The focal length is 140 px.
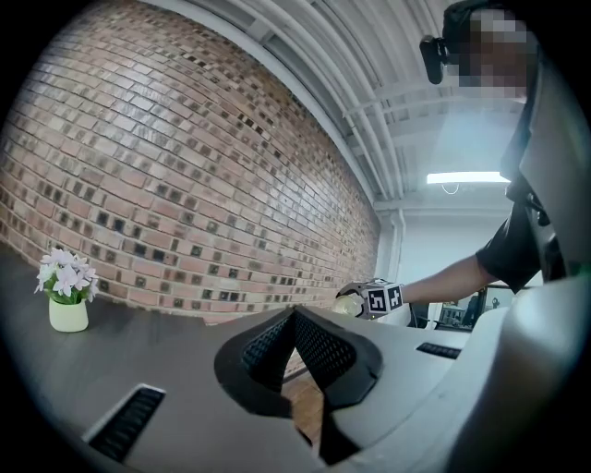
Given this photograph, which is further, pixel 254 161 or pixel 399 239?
pixel 399 239

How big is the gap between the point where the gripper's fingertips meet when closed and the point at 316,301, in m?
1.200

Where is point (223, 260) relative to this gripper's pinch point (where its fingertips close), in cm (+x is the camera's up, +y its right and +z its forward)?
(-6.6, -34.5, 49.6)

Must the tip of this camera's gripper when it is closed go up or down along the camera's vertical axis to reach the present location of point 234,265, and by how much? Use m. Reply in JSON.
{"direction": "down", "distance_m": 0.099}

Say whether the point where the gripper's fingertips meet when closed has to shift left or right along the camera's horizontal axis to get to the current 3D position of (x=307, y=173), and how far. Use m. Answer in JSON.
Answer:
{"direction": "right", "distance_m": 0.090}

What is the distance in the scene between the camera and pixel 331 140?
4.168 feet

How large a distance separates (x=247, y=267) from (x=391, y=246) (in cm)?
268.9

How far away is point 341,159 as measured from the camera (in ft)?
4.638

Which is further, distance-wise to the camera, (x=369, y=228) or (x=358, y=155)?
(x=369, y=228)

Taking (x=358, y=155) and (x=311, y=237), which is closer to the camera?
(x=311, y=237)

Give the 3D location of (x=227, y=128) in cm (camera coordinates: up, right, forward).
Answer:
(53.5, -34.1, 56.5)

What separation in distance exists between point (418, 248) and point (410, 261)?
0.315 m

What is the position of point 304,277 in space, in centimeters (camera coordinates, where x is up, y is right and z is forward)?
(-32.5, 6.9, 102.3)

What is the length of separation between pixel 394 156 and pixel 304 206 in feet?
4.526

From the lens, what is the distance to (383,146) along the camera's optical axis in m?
1.358

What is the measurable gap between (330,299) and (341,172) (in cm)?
136.6

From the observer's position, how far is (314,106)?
1.046 m

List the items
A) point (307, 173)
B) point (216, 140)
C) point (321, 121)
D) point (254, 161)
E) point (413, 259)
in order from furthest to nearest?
point (413, 259)
point (321, 121)
point (307, 173)
point (254, 161)
point (216, 140)

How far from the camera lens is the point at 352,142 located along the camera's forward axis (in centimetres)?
157.0

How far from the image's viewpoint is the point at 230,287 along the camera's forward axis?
0.630m

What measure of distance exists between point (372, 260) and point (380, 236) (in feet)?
2.284

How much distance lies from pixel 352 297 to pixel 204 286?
60.4cm

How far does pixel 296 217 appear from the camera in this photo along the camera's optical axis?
94.3 cm

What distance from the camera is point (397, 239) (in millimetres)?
2339

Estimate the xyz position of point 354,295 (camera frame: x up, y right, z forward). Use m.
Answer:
(-0.186, 0.181, 0.388)

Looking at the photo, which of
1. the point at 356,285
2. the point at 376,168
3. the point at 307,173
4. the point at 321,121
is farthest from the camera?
the point at 376,168

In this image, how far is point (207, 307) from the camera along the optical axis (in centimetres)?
54.6
